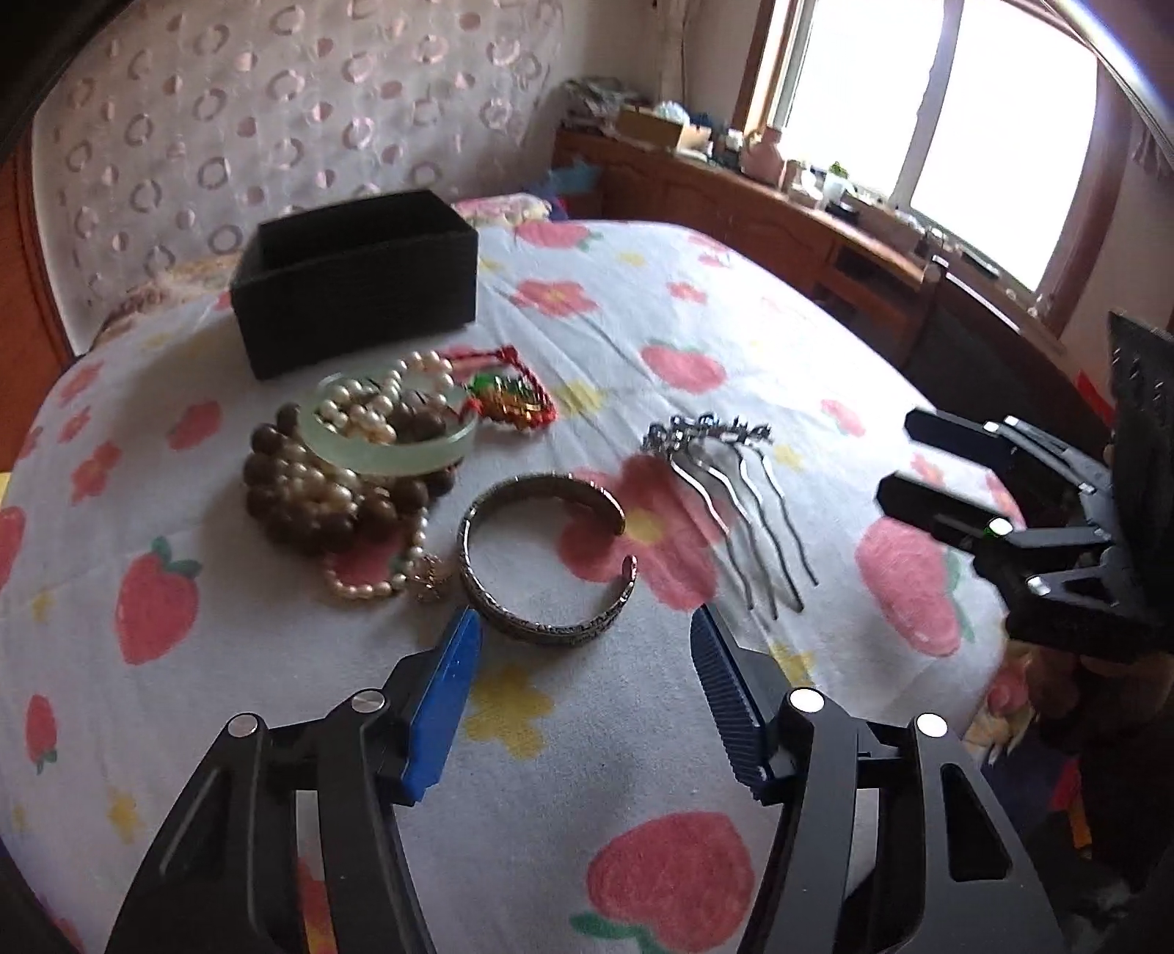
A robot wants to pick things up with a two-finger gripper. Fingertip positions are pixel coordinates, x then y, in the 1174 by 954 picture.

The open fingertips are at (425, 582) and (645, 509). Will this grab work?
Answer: Yes

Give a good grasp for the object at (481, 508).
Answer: [[527, 470], [543, 668]]

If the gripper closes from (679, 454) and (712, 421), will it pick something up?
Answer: No

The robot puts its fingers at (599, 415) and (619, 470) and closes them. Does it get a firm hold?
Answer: No

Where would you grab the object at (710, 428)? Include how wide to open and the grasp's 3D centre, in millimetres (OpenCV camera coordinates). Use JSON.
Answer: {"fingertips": [[690, 411], [721, 459]], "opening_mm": 32, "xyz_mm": [55, -30, 202]}

